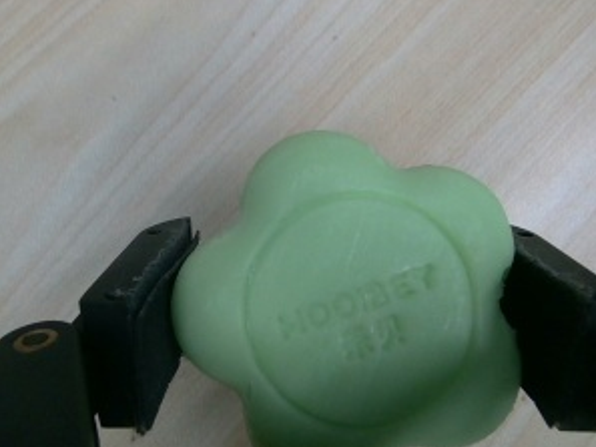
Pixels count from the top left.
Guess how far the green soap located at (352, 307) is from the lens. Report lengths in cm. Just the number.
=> 7.2
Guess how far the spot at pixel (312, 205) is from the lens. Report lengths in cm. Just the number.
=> 7.2
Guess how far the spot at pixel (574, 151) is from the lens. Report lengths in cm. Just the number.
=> 13.8
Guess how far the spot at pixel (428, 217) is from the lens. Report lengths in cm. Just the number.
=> 7.3
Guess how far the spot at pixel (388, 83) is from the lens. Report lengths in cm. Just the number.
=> 13.6
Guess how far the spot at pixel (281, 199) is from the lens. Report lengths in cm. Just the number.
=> 7.3
